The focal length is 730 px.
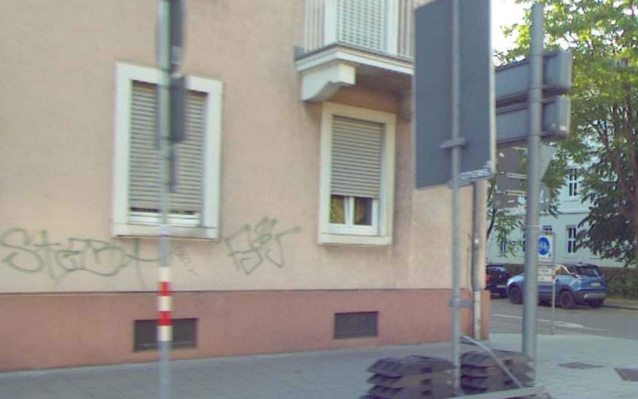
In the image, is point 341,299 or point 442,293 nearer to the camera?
point 341,299

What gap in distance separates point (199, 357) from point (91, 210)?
230 centimetres

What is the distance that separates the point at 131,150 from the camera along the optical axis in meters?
10.2

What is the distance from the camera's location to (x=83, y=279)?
985 cm

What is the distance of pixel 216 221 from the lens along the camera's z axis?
34.7 feet

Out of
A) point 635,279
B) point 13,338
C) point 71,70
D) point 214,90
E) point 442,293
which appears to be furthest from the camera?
point 635,279

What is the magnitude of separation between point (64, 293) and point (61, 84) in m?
2.46

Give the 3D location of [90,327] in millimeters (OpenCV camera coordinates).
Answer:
(-2801, 1555, 9593)

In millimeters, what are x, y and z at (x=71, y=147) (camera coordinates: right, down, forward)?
(-2986, -588, 9670)

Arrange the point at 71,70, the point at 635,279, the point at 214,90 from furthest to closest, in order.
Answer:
1. the point at 635,279
2. the point at 214,90
3. the point at 71,70

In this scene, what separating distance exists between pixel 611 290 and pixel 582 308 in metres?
5.18

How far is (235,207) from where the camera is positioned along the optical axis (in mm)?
10735

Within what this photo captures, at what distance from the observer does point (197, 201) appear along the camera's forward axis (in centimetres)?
1061

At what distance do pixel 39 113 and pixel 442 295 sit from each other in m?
6.74

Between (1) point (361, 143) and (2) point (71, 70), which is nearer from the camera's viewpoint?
(2) point (71, 70)

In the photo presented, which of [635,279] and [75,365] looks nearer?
[75,365]

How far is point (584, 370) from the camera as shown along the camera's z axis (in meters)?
9.62

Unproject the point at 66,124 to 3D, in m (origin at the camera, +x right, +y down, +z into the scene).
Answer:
(-3.03, -0.86, 9.64)

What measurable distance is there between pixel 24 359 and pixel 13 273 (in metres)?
0.98

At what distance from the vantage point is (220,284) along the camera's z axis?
10.6m

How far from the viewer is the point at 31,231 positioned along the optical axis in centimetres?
938

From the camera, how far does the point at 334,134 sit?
11.7 meters

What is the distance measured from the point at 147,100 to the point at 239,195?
1.72m
